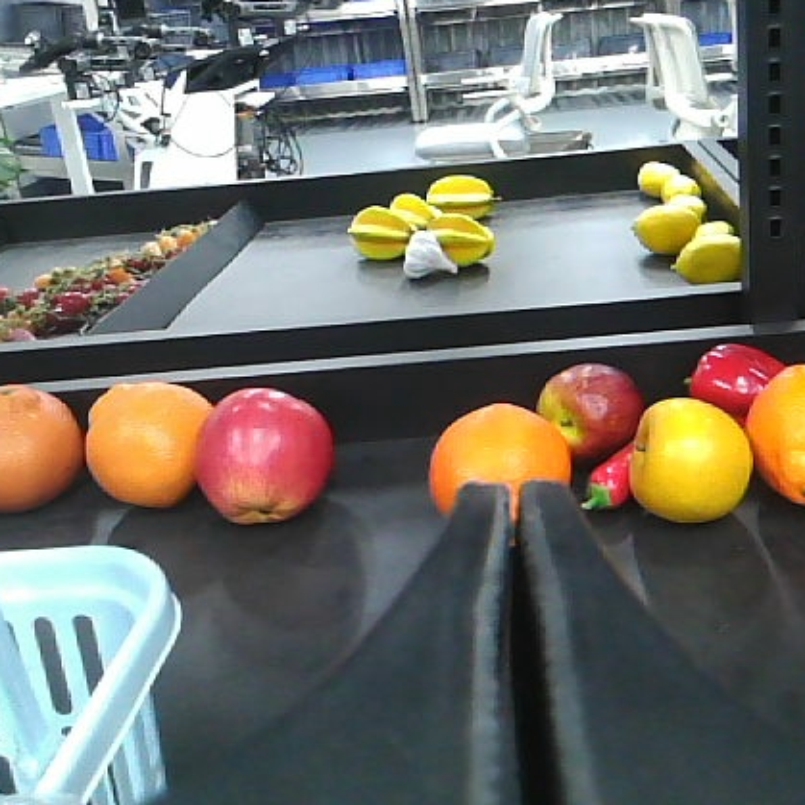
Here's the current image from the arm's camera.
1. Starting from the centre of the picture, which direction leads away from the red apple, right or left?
right
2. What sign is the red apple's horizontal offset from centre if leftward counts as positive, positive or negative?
positive
